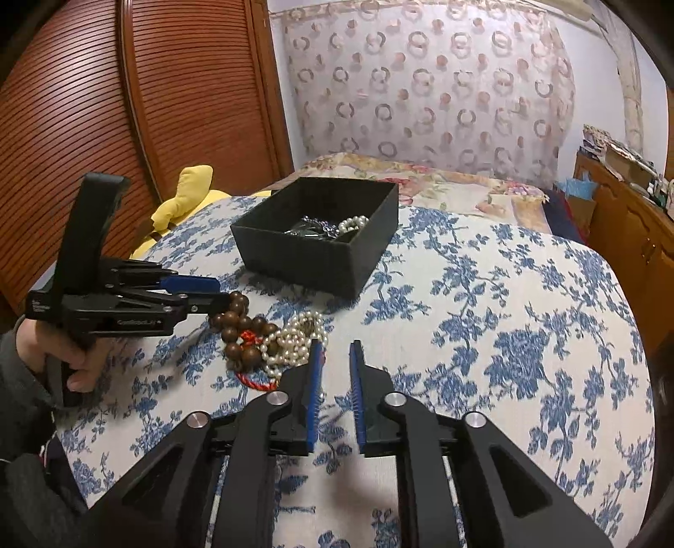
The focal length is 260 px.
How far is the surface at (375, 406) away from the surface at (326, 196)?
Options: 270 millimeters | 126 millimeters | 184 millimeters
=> 270 millimeters
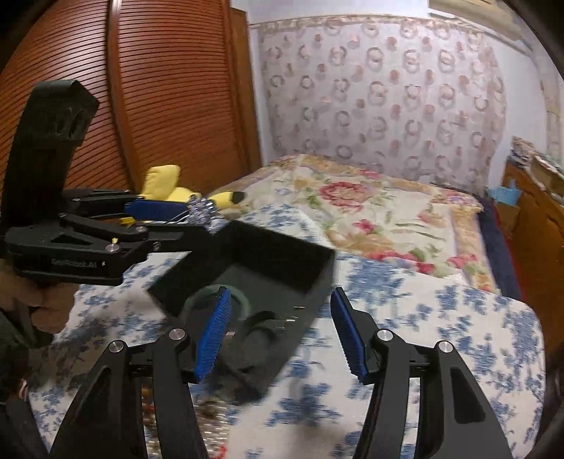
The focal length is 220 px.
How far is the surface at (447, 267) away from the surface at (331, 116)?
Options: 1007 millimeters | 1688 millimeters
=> 1688 millimeters
